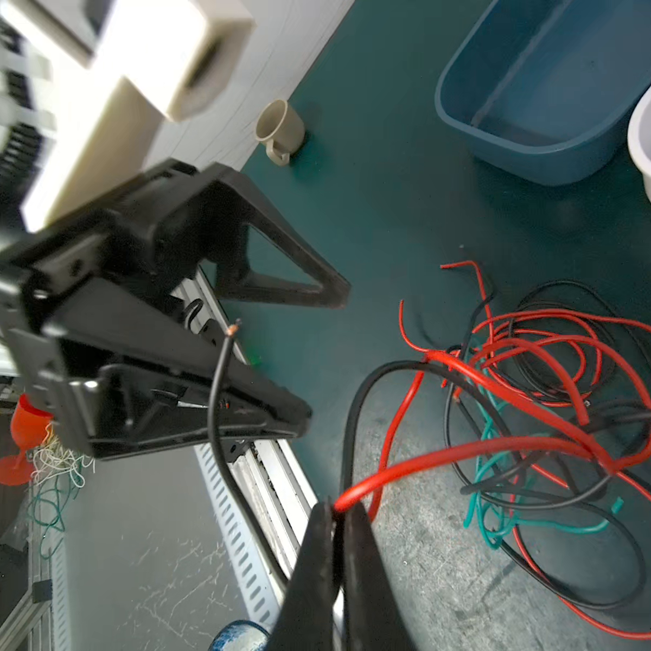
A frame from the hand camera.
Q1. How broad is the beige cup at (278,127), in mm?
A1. That'd be about 64mm.

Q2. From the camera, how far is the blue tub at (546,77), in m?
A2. About 0.353m.

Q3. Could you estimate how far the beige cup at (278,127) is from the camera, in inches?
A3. Around 20.2in.

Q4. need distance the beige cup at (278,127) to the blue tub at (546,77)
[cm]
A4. About 32.6cm apart.

